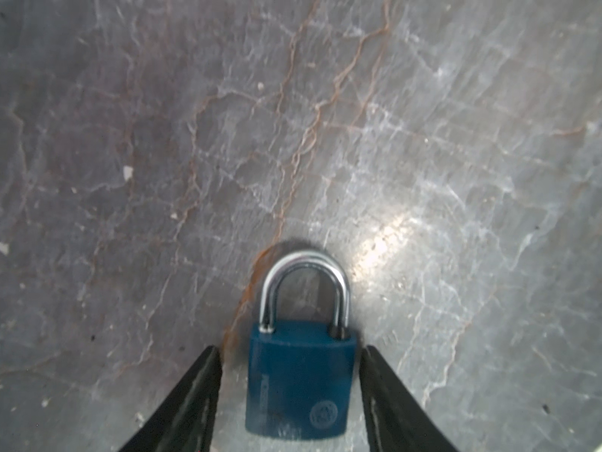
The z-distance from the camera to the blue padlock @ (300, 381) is 8.7 centimetres.
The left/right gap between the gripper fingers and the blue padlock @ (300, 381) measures 0.5 centimetres right.
